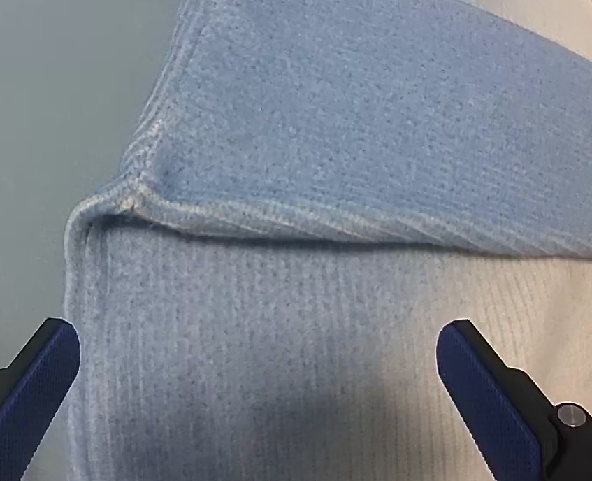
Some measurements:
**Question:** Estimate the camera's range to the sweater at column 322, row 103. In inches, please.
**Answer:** Close to 10.0 inches.

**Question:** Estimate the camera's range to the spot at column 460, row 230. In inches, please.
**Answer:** Close to 9.1 inches.

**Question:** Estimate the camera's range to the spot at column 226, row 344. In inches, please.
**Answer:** Close to 8.6 inches.

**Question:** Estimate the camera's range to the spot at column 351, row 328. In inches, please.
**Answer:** Close to 8.9 inches.

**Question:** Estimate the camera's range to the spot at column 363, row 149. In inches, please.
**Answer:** Close to 9.6 inches.

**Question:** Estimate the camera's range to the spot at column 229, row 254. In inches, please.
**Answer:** Close to 9.1 inches.

